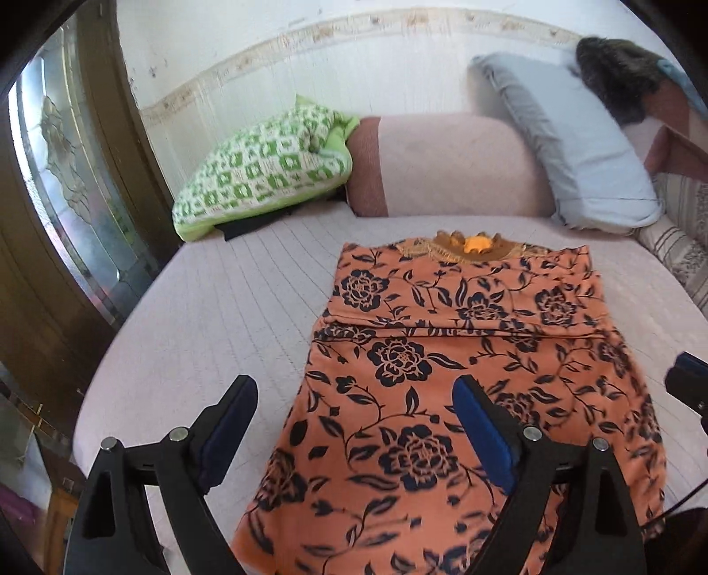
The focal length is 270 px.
### Where in the image can you see a green-and-white patterned cushion?
(266, 168)

### Where in the image do you see a pale pink quilted bed, and how far from the camera (in m)?
(213, 319), 0.43 m

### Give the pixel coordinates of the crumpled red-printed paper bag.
no crumpled red-printed paper bag visible

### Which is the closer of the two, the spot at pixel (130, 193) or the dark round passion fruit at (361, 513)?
not in this picture

### What is the distance between the camera and the spot at pixel (225, 442)? Roughly is fine.
0.07 m

